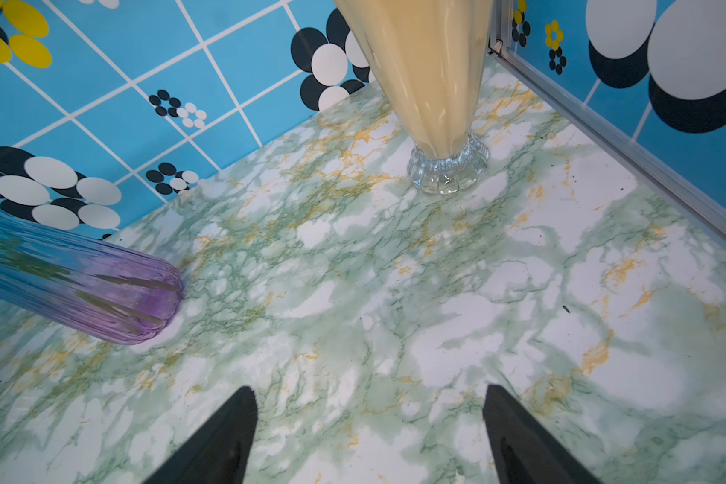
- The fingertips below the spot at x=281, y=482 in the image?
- No
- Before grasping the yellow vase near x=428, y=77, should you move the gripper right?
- Yes
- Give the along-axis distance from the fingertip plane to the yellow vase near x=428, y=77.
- 18.1 cm
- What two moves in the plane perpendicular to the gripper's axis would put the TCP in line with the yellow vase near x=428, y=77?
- Right: 4.7 cm and up: 9.3 cm
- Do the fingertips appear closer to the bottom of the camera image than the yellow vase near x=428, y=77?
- Yes
